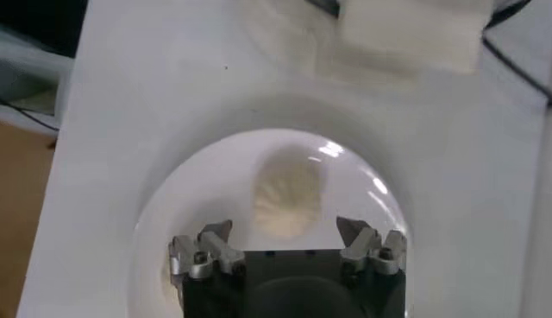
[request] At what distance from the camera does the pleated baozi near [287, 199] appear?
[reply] Estimated at 29.8 centimeters.
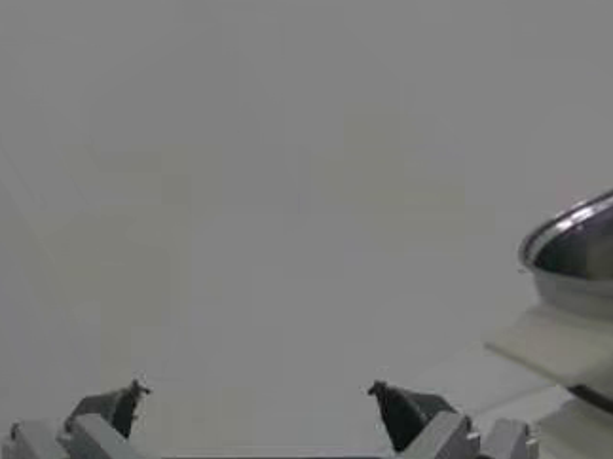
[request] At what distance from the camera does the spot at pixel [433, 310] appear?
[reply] Estimated at 68.8 centimeters.
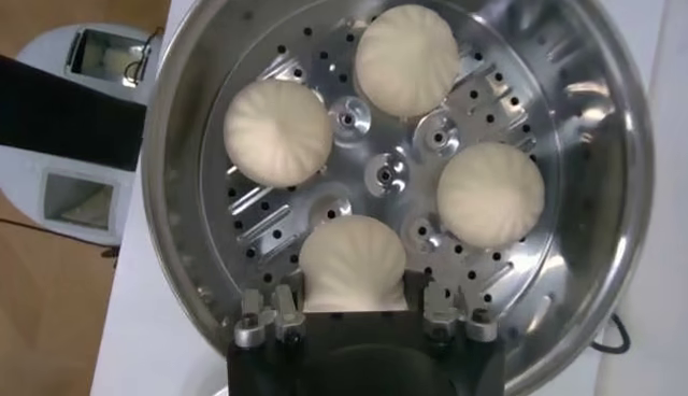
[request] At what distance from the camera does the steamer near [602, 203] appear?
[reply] Estimated at 22.8 centimeters.
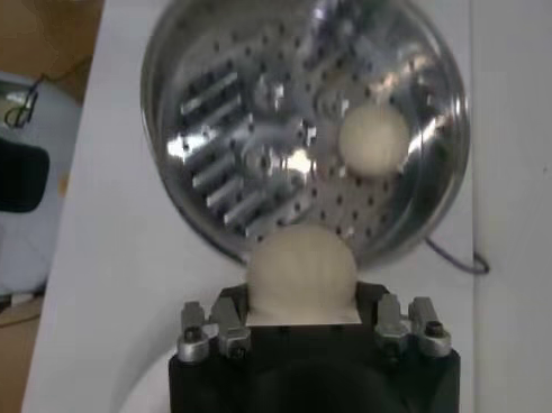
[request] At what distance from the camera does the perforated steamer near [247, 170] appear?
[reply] Estimated at 37.4 centimeters.
